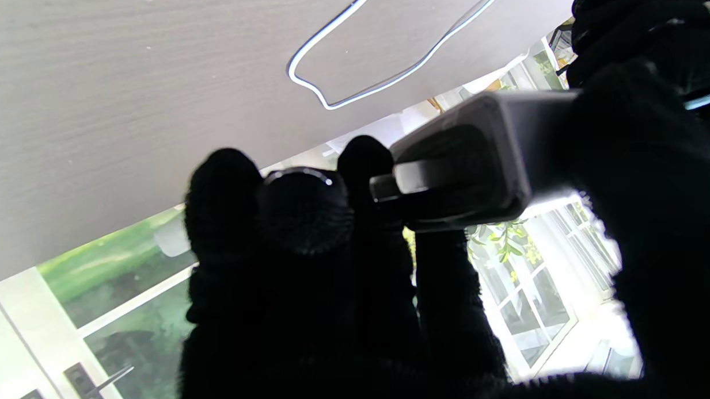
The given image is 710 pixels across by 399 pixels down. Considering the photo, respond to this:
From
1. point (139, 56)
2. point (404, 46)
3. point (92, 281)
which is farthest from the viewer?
point (92, 281)

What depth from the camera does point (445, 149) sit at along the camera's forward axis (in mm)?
85

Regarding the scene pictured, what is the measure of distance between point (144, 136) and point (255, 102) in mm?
85

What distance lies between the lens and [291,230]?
0.063 metres

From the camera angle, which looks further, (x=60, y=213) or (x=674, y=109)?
(x=60, y=213)

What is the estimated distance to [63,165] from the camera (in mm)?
198

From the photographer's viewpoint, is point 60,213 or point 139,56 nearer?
point 139,56

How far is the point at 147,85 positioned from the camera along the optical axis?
0.173m

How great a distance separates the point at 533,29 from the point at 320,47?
0.557 metres

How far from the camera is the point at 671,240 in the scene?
4.8cm

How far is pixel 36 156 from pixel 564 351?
3.078 feet

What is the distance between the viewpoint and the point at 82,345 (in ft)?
1.205

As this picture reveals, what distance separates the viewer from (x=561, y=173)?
0.245 ft

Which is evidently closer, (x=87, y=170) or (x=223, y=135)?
(x=87, y=170)

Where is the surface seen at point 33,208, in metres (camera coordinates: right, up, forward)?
(-0.230, -0.006, 0.226)

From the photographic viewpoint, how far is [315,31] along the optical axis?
0.694ft

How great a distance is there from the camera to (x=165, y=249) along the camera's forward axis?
0.427 metres

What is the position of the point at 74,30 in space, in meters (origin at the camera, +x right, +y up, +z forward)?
(-0.109, 0.066, 0.122)

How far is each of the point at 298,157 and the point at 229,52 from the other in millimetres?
351

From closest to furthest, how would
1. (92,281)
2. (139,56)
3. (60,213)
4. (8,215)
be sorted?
1. (139,56)
2. (8,215)
3. (60,213)
4. (92,281)

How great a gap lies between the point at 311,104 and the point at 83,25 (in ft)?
0.732

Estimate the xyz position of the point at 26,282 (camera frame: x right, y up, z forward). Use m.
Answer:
(-0.367, -0.093, 0.354)

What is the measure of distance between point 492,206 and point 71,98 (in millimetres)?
193
